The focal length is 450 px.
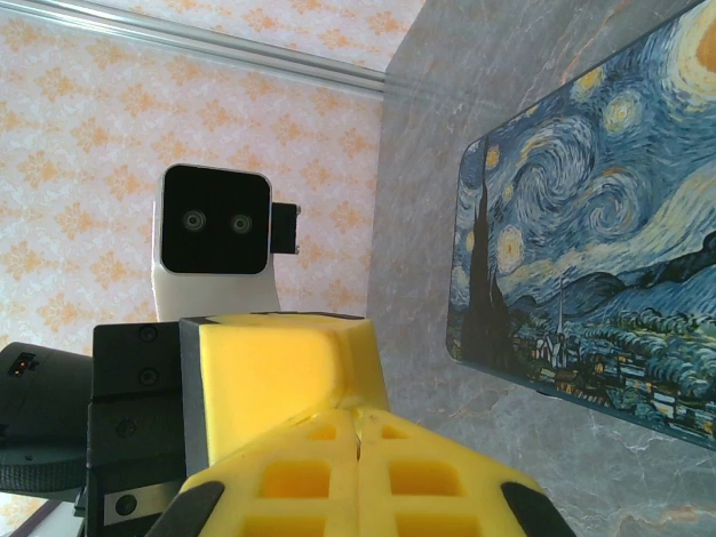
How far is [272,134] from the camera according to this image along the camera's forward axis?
789 millimetres

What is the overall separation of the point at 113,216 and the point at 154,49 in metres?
0.294

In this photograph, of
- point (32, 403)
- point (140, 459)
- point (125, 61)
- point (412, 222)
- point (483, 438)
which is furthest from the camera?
point (125, 61)

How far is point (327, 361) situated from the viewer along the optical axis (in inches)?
3.86

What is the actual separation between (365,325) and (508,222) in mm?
125

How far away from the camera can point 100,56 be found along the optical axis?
728mm

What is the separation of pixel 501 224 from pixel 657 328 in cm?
9.9

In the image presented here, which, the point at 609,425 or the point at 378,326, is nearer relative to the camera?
the point at 609,425

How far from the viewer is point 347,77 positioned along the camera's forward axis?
805 millimetres

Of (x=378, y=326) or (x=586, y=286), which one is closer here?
(x=586, y=286)

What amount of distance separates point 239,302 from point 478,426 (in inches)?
10.07

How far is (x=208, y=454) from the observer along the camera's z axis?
103mm

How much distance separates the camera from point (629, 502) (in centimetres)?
21.8

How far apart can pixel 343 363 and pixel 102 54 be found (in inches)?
33.19

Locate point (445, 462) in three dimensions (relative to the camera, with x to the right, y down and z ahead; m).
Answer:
(0.014, 0.031, 0.071)

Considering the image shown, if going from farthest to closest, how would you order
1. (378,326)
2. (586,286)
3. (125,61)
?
1. (125,61)
2. (378,326)
3. (586,286)

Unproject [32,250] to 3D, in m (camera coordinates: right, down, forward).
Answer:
(-0.498, -0.027, 0.681)

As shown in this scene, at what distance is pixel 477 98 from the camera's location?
424 mm

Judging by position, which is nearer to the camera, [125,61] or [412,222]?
[412,222]

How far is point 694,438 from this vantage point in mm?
118

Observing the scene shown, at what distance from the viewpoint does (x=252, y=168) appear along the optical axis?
77.6cm

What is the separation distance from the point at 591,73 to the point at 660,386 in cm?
11.7

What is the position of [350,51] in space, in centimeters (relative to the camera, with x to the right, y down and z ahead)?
(-1.3, -37.5, 76.7)
